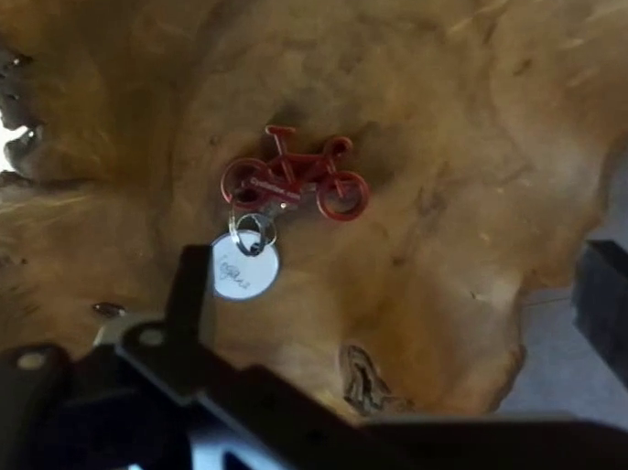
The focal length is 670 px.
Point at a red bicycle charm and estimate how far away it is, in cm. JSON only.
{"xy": [257, 181], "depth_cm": 25.7}
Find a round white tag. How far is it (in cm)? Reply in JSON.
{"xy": [245, 272], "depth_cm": 27.4}
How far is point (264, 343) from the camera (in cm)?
27.7
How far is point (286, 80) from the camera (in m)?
0.252
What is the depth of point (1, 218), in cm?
22.6
